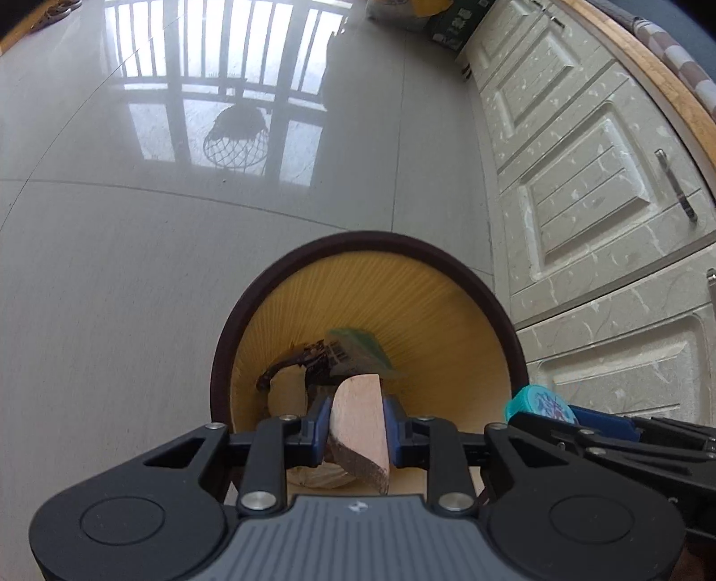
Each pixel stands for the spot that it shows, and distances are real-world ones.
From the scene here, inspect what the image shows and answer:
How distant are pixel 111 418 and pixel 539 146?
839 mm

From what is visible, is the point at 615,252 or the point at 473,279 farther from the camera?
the point at 615,252

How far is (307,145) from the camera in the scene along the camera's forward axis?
591mm

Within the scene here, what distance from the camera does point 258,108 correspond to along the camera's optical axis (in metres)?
0.586

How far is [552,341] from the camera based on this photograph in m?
0.416

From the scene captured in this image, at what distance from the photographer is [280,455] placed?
8.0cm

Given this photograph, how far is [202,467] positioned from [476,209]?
2.408ft

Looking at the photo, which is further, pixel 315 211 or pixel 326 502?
pixel 315 211

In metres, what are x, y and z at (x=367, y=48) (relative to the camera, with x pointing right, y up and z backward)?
(0.031, 0.875, -0.779)

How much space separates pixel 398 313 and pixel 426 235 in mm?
308

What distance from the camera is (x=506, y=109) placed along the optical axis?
59.8 centimetres

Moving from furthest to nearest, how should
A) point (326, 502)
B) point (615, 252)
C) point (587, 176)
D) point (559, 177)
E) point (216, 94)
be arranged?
point (216, 94)
point (559, 177)
point (587, 176)
point (615, 252)
point (326, 502)

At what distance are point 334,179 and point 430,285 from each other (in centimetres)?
38.9

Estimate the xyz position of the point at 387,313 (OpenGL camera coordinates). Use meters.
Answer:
(0.033, 0.014, -0.364)

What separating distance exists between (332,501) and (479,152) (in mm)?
900

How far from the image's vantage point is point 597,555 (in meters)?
0.036

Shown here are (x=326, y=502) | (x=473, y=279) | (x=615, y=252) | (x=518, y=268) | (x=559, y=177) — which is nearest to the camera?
(x=326, y=502)

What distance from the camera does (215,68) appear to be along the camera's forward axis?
0.593 metres

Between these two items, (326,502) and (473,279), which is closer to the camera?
(326,502)

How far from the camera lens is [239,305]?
0.208 meters

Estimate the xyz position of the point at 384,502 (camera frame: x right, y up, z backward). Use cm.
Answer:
(0.5, -3.6, -6.1)

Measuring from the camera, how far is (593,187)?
1.180 ft

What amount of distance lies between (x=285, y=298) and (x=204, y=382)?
0.810 ft
